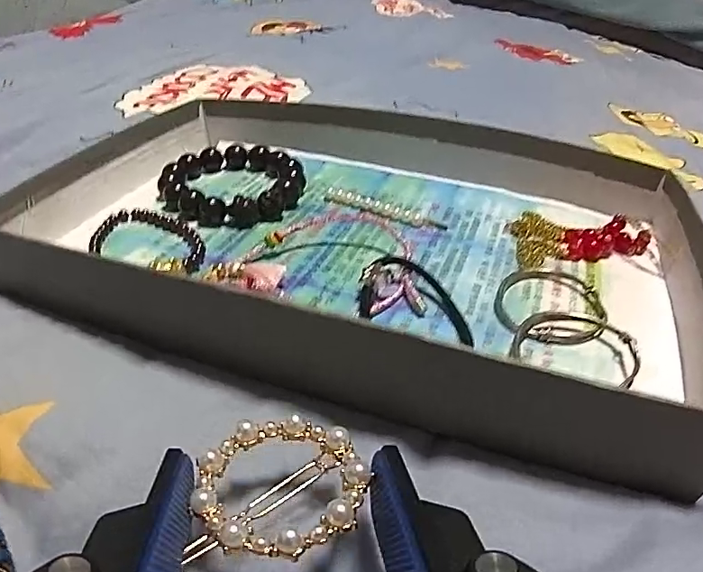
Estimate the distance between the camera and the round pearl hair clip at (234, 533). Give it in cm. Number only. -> 10.8
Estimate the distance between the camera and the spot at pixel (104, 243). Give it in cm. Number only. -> 24.4
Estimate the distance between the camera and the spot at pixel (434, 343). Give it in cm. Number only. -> 13.8
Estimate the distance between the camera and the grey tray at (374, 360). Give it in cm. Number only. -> 14.8
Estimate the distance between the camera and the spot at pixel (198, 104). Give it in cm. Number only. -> 34.1
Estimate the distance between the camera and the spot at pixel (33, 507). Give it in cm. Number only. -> 12.9
